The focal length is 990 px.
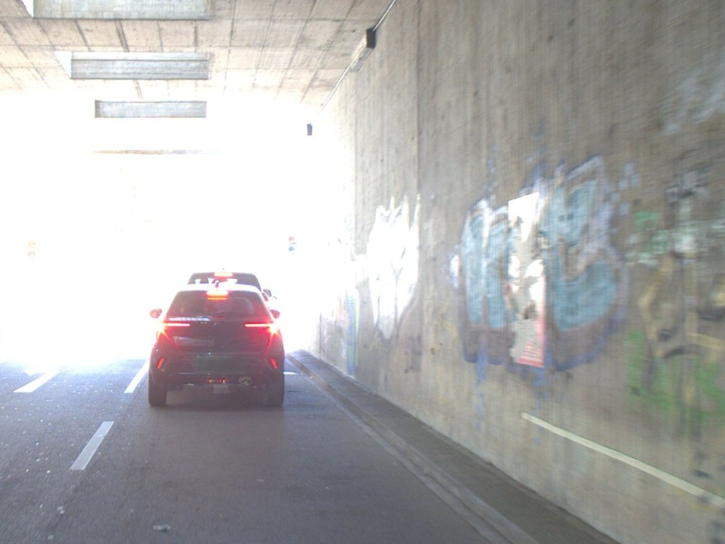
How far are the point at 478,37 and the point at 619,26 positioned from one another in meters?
3.17

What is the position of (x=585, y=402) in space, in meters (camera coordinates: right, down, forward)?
(1.42, 0.80, 6.46)

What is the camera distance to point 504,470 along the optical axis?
26.3 ft

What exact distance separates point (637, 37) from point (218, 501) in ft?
13.4

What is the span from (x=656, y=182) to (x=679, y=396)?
1119mm

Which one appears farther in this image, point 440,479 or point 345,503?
point 440,479

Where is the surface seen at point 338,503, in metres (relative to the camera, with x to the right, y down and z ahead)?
(-0.18, 1.59, 7.14)

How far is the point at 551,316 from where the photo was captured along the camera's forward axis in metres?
7.10

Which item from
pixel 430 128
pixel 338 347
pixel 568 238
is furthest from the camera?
pixel 338 347

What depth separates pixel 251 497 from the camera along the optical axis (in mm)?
7371

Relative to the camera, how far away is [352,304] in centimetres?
1626

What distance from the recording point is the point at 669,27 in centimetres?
536

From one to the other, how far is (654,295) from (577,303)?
1076mm

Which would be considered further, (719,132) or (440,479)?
(440,479)

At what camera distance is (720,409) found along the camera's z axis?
484cm

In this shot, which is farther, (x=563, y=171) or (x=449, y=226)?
(x=449, y=226)

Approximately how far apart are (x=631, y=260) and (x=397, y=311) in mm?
6798

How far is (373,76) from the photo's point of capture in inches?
571

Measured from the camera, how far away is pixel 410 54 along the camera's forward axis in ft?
38.9

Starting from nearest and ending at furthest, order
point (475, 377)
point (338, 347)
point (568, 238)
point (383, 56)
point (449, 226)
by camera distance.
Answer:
1. point (568, 238)
2. point (475, 377)
3. point (449, 226)
4. point (383, 56)
5. point (338, 347)

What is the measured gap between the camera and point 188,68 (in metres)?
17.0

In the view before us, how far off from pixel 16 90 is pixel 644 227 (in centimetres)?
1414

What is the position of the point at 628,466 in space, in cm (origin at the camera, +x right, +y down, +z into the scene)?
(152, 106, 576)
